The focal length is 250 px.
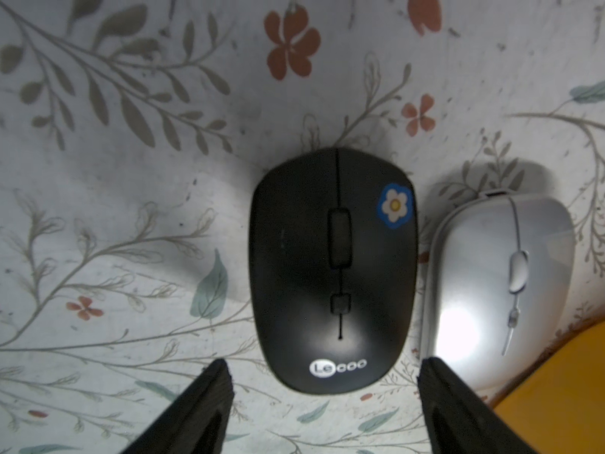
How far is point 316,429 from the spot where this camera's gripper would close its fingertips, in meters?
0.099

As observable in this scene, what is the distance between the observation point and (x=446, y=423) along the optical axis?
7.4cm

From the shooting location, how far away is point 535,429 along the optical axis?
5.04 inches

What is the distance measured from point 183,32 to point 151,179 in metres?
0.042

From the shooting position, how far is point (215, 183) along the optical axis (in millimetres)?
90

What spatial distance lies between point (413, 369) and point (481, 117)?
0.127 m

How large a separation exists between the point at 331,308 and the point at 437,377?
41 mm

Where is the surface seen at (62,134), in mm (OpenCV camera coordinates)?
(-71, -26, 81)

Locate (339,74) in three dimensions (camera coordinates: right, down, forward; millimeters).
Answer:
(12, -43, 76)

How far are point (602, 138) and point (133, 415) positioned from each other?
0.807 ft

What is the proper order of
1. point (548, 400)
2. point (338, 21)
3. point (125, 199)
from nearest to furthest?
point (338, 21)
point (125, 199)
point (548, 400)

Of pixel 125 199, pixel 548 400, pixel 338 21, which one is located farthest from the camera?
pixel 548 400

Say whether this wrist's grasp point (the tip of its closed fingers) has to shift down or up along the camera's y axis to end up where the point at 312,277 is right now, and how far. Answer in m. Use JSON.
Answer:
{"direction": "up", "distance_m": 0.036}

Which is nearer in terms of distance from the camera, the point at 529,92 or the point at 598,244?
the point at 529,92

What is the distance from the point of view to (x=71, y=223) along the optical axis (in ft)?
0.310

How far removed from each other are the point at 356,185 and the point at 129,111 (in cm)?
7.0

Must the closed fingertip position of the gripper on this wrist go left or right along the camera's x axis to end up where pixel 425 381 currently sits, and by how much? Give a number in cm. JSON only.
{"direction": "right", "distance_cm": 3.7}

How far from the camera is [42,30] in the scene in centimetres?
7.0

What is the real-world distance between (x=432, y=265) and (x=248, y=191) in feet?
0.246

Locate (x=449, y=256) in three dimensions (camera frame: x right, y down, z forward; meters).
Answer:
(0.053, 0.010, 0.088)

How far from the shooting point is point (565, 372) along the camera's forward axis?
0.125 metres

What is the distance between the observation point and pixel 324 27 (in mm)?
71

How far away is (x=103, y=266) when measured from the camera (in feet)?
0.337

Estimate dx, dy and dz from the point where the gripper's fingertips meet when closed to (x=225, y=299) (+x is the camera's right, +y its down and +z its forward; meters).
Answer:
(-0.041, -0.021, 0.018)

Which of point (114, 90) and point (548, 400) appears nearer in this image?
point (114, 90)

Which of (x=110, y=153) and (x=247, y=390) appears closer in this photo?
(x=110, y=153)

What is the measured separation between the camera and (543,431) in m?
0.124
